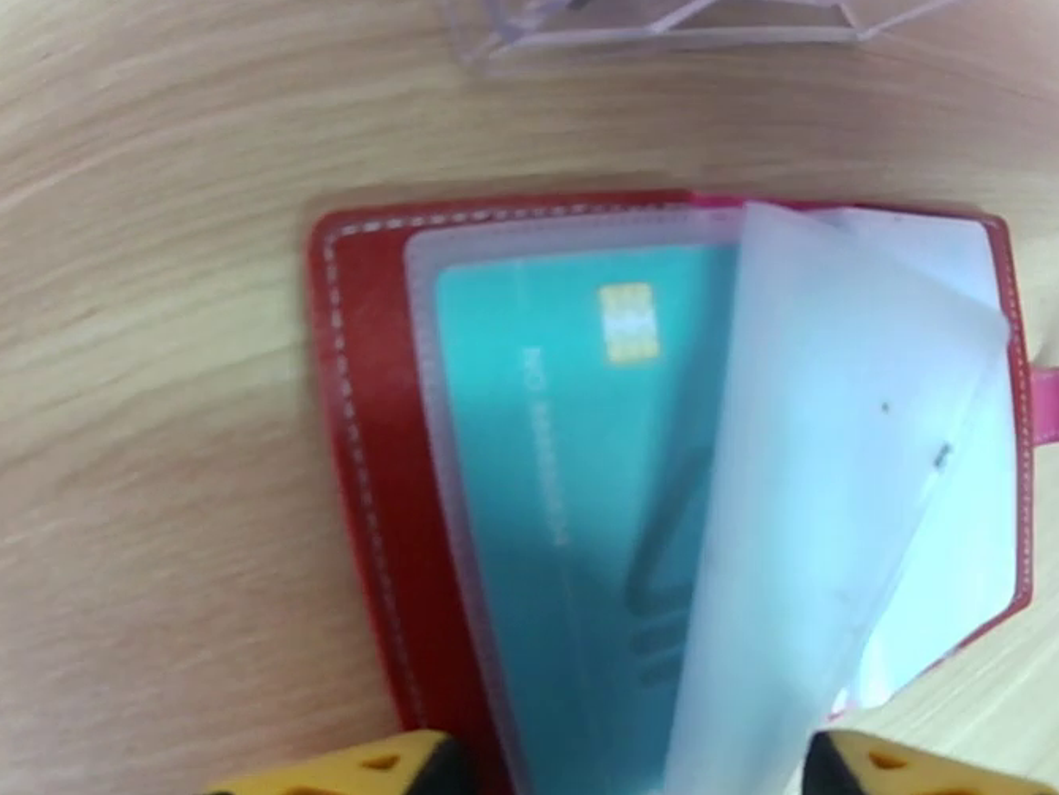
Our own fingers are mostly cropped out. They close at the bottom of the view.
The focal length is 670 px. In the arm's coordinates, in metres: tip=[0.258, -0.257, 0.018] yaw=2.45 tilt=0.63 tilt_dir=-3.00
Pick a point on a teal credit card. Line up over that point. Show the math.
Teal credit card: pixel (583, 358)
Spot straight below the gripper: (617, 743)
Error right in the picture ≈ -0.006 m
Error up in the picture ≈ 0.059 m
Picture right, in the arm's axes = (cos(yaw), sin(yaw)) = (cos(2.45), sin(2.45)) = (-0.770, 0.638)
Picture up, in the arm's axes = (-sin(yaw), cos(yaw)) = (-0.638, -0.770)
Move = error right × picture right + error up × picture up = -0.006 × (-0.770, 0.638) + 0.059 × (-0.638, -0.770) = (-0.033, -0.049) m
Goal = tip + move = (0.258, -0.257) + (-0.033, -0.049) = (0.225, -0.306) m
Length of the move = √((-0.033)² + (-0.049)²) = 0.059 m
Already lined up (within 0.02 m)? 0.059 ≥ 0.02, so no
